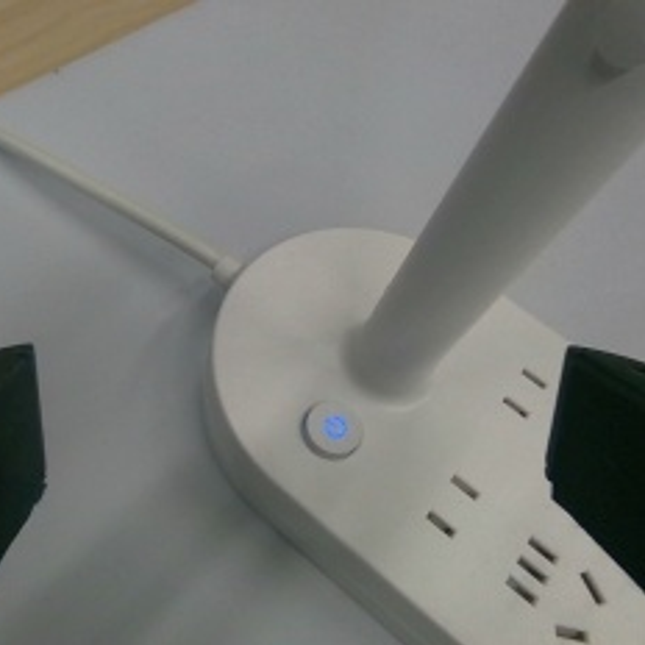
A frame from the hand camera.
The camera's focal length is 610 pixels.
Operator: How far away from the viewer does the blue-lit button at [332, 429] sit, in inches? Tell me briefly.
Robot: Seen from the camera, the blue-lit button at [332, 429] lies at a depth of 6.3 in.
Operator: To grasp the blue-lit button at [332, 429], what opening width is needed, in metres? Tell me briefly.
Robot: In reality, the blue-lit button at [332, 429] is 0.015 m wide.
